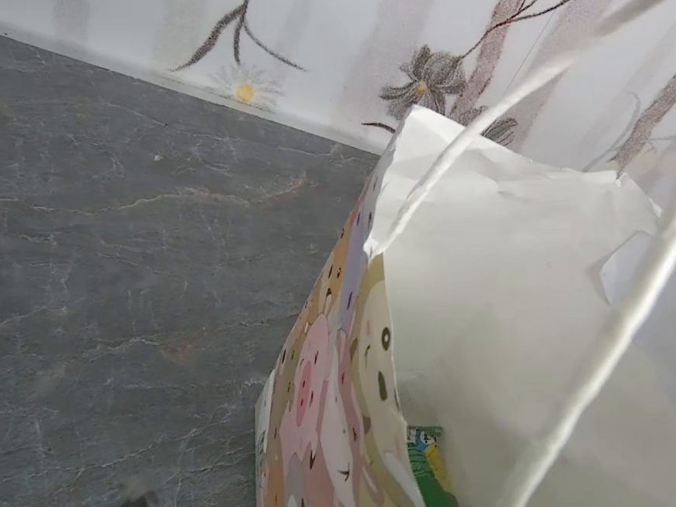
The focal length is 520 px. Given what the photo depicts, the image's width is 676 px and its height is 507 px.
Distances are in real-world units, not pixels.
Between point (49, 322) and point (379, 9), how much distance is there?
0.395 meters

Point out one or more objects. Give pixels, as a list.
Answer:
- green snack (437, 497)

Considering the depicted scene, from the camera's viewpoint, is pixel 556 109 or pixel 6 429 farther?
pixel 556 109

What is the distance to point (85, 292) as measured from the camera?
1.302 feet

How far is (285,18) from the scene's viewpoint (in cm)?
53.8

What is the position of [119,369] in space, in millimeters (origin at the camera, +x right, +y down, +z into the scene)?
(-141, 71, 374)

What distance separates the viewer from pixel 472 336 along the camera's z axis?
319 millimetres

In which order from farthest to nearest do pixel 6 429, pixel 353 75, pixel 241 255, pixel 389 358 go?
pixel 353 75
pixel 241 255
pixel 6 429
pixel 389 358

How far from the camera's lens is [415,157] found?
18.0cm

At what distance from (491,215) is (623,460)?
0.435 ft

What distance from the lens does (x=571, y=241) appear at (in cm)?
24.6

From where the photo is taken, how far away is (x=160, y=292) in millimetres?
415

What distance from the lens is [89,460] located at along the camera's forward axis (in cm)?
33.9

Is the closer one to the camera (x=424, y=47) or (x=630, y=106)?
(x=424, y=47)

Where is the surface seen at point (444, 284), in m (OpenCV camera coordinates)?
(0.062, 0.016, 0.283)

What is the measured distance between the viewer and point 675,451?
22.0 cm

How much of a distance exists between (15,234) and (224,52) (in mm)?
268

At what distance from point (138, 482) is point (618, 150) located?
0.652 metres
